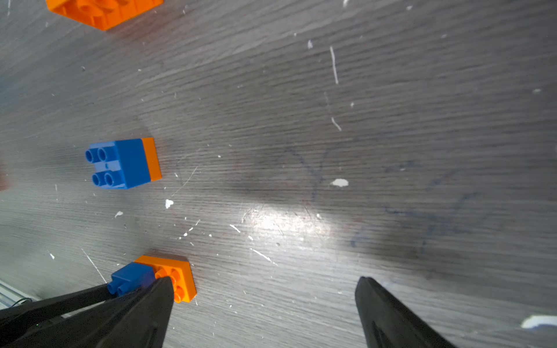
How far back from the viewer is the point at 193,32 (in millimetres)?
120

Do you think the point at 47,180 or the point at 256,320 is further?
the point at 47,180

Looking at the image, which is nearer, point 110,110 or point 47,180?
point 110,110

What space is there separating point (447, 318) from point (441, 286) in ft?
0.06

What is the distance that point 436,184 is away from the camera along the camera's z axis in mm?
90

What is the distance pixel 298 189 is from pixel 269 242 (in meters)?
0.04

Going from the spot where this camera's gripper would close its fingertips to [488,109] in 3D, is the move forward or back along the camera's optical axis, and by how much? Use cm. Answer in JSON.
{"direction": "back", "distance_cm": 1.7}

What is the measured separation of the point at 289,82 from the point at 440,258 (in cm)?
11.3

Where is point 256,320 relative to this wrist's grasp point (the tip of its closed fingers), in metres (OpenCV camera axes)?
(-0.011, 0.058, 0.061)

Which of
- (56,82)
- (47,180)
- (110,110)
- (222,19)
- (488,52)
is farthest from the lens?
(47,180)

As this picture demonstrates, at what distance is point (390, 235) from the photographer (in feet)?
0.34

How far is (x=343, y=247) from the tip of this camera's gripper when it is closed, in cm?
4.8

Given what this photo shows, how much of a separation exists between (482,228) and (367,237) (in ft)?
0.16

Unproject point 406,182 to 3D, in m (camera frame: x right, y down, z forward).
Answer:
(0.067, 0.004, 0.095)

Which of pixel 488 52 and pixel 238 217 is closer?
pixel 488 52

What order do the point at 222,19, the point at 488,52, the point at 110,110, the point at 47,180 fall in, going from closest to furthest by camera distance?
the point at 488,52 < the point at 222,19 < the point at 110,110 < the point at 47,180

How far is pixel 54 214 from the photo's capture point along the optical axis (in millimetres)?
260

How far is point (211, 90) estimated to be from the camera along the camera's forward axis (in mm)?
125

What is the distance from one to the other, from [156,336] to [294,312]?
9.2 cm

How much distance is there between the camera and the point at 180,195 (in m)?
0.16

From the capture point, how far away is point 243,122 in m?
0.12

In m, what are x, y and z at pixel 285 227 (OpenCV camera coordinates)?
(0.010, 0.032, 0.127)

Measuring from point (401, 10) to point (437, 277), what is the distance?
0.12 metres

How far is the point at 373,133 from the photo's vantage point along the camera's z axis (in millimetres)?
95

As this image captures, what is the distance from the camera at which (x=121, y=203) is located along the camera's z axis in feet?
0.64

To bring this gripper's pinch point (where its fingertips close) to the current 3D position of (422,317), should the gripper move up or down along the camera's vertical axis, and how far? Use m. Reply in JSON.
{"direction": "down", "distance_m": 0.022}

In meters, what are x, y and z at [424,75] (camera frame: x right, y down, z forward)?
(0.066, -0.040, 0.083)
